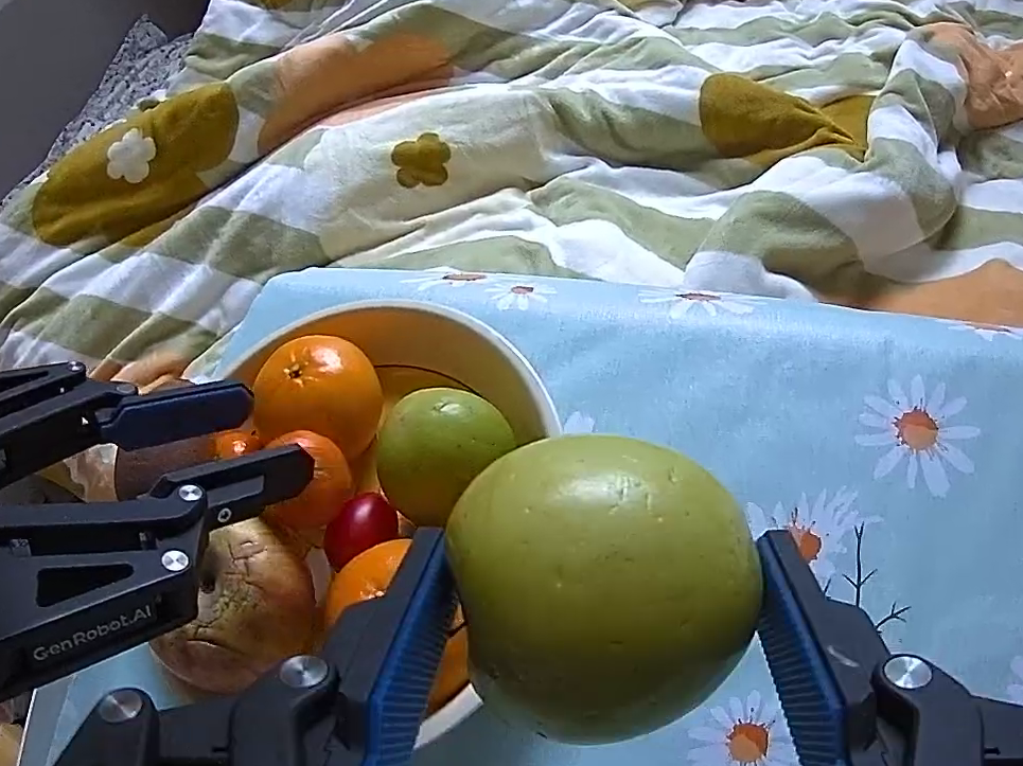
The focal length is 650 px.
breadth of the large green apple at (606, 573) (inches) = 1.9
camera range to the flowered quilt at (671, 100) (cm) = 61.1
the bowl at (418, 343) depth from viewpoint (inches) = 10.9
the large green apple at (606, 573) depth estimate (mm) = 88
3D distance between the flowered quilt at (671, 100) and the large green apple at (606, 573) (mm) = 612
